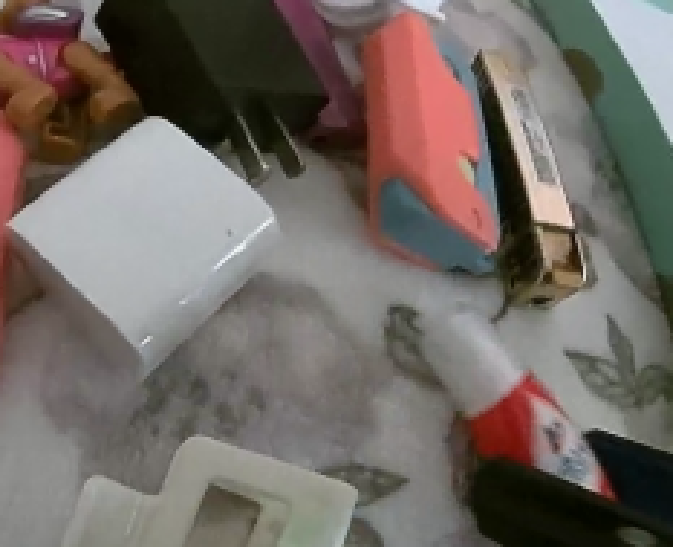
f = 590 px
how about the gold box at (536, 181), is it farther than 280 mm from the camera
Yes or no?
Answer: no
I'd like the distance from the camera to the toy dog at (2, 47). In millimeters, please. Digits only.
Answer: 124
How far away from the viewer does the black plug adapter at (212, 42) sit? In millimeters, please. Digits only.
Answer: 127
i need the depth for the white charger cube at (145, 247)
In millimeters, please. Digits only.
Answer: 110
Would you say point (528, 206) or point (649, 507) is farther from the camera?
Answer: point (528, 206)
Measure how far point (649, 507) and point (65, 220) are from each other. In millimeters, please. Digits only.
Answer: 149
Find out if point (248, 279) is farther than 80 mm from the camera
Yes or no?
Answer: yes
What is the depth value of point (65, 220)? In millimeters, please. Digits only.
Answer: 107
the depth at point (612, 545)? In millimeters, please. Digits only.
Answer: 82
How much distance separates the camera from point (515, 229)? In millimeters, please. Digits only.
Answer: 164
